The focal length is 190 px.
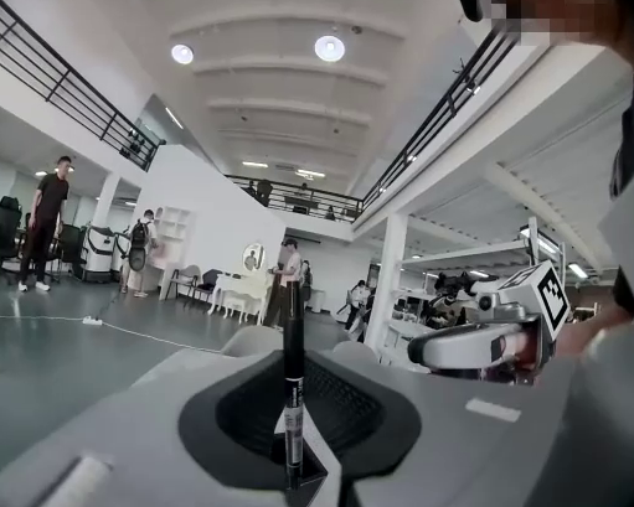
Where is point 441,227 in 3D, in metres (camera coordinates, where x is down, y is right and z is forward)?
(-0.555, 2.610, 3.622)

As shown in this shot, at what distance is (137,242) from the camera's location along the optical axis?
2650mm

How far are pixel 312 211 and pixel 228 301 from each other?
3863 millimetres

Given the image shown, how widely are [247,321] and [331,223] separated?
357.3 cm

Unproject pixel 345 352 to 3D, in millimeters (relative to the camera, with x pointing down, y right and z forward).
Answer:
(547, 167, 961)

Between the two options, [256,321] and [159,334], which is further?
[256,321]

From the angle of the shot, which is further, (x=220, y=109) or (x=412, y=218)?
(x=220, y=109)

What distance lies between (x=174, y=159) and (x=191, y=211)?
1745mm

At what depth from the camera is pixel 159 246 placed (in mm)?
3286

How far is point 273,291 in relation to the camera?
363.2 centimetres

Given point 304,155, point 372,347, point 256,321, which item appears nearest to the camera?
point 372,347

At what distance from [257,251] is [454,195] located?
3.611 m

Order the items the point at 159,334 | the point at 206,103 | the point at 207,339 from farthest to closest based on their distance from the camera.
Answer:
1. the point at 206,103
2. the point at 207,339
3. the point at 159,334

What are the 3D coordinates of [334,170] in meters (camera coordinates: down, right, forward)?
(-3.960, 0.878, 8.578)

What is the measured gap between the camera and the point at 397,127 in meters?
4.200

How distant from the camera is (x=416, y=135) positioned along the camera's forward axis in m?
2.754

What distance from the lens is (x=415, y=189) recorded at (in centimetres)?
239.2

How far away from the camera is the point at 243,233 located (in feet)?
12.272

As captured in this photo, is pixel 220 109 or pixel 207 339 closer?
pixel 207 339

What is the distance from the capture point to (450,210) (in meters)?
2.870

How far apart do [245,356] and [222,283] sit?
2701mm

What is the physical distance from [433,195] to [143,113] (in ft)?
28.864

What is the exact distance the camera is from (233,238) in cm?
368.7
